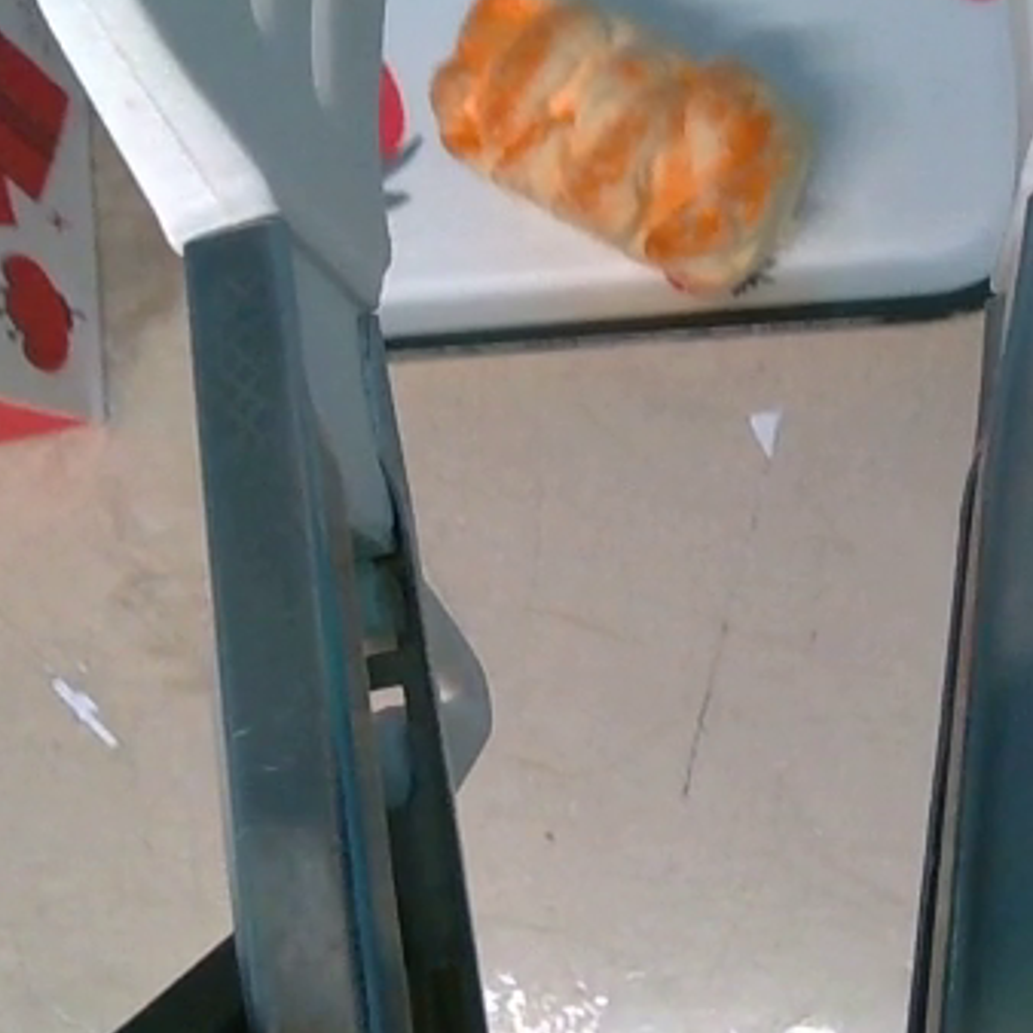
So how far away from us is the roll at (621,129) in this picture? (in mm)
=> Roughly 323 mm.
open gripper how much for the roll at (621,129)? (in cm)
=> Roughly 5.6 cm.
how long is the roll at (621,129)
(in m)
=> Roughly 0.110 m.
